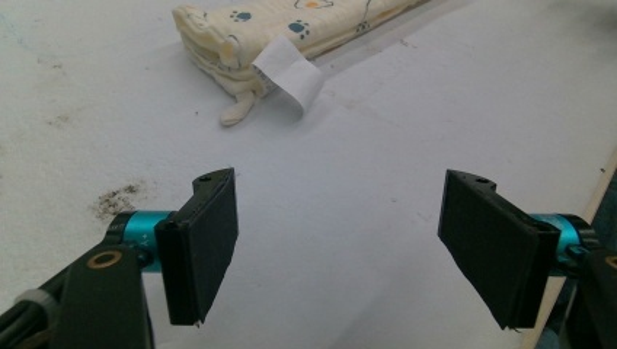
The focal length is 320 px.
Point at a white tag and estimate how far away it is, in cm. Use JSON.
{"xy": [284, 69], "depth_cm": 18.7}
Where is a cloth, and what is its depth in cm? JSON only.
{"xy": [227, 32], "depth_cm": 18.8}
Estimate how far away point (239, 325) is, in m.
0.126
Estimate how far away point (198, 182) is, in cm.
9.2
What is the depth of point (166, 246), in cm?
6.9
